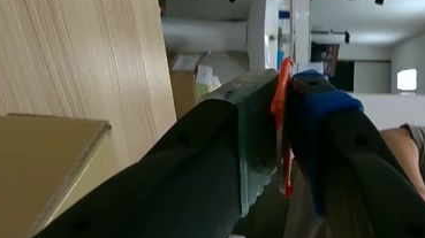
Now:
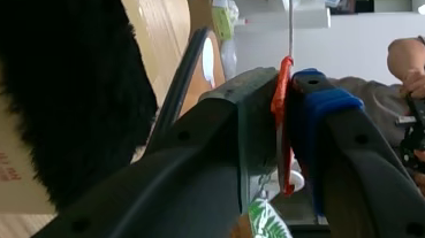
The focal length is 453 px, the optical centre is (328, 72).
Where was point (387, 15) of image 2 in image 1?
[368, 96]
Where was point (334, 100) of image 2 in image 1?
on the gripper
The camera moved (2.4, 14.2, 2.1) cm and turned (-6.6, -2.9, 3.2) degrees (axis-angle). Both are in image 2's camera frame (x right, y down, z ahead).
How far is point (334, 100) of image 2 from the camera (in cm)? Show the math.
Match in image 1: it moves with the camera, so can't triangulate
Estimated depth ≈ 9.7 cm
